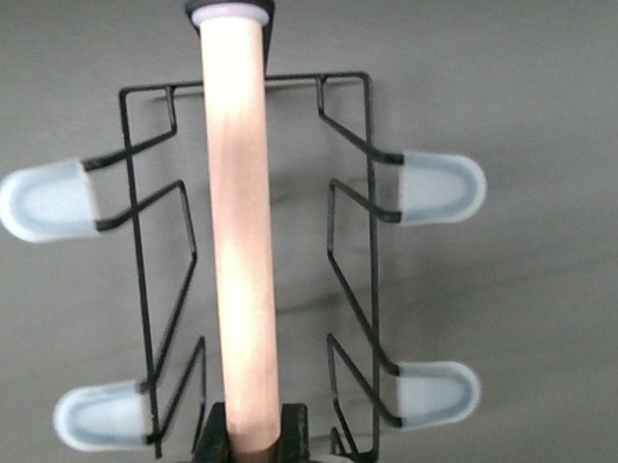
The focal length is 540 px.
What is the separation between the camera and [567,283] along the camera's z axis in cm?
33.2

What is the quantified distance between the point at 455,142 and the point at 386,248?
74 mm

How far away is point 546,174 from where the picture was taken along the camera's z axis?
32.0 centimetres

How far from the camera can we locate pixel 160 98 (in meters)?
0.309

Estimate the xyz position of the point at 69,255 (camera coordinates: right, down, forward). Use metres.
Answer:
(-0.147, 0.015, 0.324)

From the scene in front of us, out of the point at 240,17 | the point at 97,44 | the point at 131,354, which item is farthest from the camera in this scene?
the point at 131,354

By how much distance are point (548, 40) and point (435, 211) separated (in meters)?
0.211

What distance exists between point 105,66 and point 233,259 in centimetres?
22.6

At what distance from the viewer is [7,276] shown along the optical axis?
32.5 cm

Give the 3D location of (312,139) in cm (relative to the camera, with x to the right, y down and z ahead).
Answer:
(0.2, -5.3, 31.4)

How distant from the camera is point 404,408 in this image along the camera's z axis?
0.156 m

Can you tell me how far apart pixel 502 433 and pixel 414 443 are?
58 mm

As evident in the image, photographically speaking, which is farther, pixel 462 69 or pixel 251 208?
pixel 462 69

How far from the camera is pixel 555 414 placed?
13.67 inches

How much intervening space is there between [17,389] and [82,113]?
0.184 meters

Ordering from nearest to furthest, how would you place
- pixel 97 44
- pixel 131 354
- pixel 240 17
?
pixel 240 17
pixel 97 44
pixel 131 354

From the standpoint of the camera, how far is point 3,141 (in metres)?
0.311

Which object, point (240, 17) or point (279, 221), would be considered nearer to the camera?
point (240, 17)

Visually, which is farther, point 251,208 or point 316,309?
point 316,309

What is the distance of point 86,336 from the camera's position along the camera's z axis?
1.093ft

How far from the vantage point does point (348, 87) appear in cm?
31.0

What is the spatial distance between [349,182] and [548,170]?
117mm

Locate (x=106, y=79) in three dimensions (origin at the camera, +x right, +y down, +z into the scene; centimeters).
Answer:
(-11.6, -8.7, 30.6)
